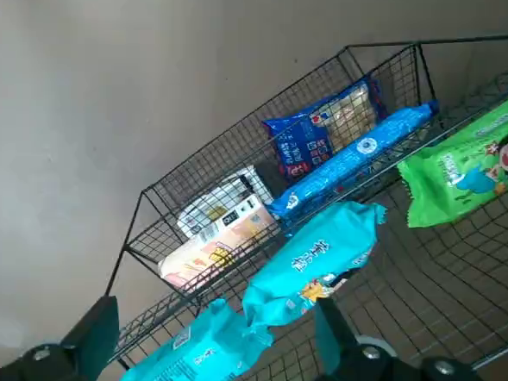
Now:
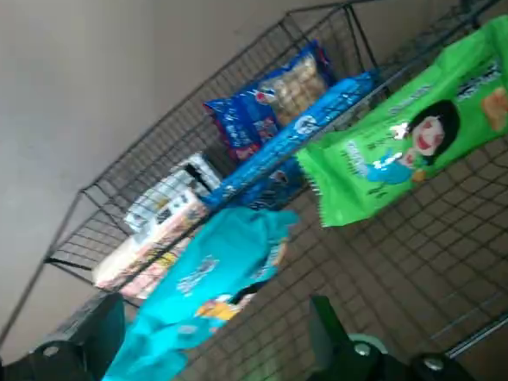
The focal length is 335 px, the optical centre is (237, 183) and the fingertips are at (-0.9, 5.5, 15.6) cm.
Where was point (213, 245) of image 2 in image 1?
[324, 231]
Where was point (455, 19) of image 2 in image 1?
out of view
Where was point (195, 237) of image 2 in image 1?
[304, 224]
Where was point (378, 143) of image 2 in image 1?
[470, 157]
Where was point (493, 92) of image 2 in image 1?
out of view
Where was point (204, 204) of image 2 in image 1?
[269, 211]
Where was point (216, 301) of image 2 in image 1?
[320, 281]
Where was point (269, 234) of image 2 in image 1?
[375, 225]
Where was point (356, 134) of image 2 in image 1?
[453, 149]
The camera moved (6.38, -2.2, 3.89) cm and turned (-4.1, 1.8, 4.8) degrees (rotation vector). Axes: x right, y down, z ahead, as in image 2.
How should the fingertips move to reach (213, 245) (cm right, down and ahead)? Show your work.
Same point in image 1: (324, 231)
Lens distortion: small
Corrected for the turn = (324, 231) rotated by (4.1, -1.8, -4.8) degrees = (315, 200)
Parallax in x = 315 - 213 = 102 px
Pixels from centre = 315 - 237 = 78 px
Depth = (focal length × move right - pixels from centre × move ahead) / parallax = (335 × 6.38 - 78 × 3.89) / 102 = (2137.3 - 303.42) / 102 = 1833.88 / 102 = 18.0 cm
Right of the camera = (x - centre x) × depth / focal length = (213 - 237) × 18.0 / 335 = -1.3 cm
Down from the camera = (y - centre y) × depth / focal length = (245 - 183) × 18.0 / 335 = 3.3 cm
Offset = (right, down, depth) - fingertips = (-1.3, 3.3, 18.0) - (-0.9, 5.5, 15.6) = (-0.4, -2.2, 2.4) cm
Would closing now pinch that exact spot? no
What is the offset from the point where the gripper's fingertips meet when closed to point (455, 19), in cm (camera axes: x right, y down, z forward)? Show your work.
Same point in image 1: out of view, so can't triangulate
Estimated depth ≈ 18.7 cm
Right of the camera ≈ 12.3 cm
Down from the camera ≈ -9.3 cm
Offset = (right, down, depth) - fingertips = (12.3, -9.3, 18.7) - (-0.9, 5.5, 15.6) = (13.2, -14.8, 3.1) cm
Would closing now pinch that exact spot? no
